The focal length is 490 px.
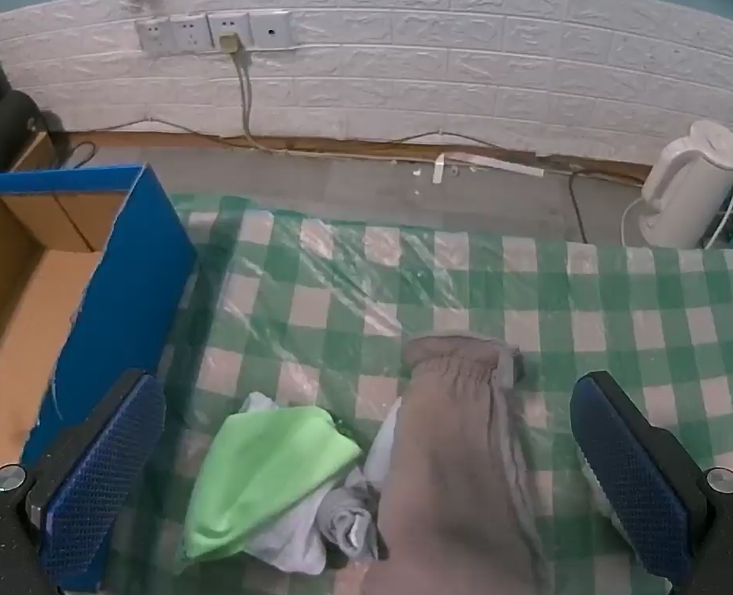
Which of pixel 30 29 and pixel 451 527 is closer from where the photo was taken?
pixel 451 527

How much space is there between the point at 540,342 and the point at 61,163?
119.5 cm

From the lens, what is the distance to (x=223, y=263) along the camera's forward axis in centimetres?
40.2

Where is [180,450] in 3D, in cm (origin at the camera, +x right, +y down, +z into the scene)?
(-13.1, 11.1, 31.9)

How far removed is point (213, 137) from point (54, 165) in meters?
0.45

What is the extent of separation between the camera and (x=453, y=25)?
0.72 metres

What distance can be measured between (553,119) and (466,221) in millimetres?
268

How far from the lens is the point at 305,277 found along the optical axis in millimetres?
401

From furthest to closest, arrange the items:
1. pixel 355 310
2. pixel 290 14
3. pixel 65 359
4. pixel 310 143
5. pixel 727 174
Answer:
pixel 310 143 > pixel 290 14 > pixel 727 174 > pixel 355 310 > pixel 65 359

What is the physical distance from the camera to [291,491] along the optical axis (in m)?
0.28

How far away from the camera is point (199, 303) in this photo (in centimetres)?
38.6

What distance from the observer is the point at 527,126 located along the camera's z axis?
87.9 cm

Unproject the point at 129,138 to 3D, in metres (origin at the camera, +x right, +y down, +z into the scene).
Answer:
(-0.584, -0.376, 1.051)

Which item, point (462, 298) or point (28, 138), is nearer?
point (462, 298)

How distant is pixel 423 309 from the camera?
0.39 m

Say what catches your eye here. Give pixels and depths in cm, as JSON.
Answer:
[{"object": "electric kettle", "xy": [693, 182], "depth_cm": 68.3}, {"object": "white brick-pattern panel", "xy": [429, 60], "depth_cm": 79.2}, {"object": "table", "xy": [626, 312], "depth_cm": 38.1}]

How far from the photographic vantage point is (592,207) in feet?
2.95

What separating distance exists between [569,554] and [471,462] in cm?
11.4
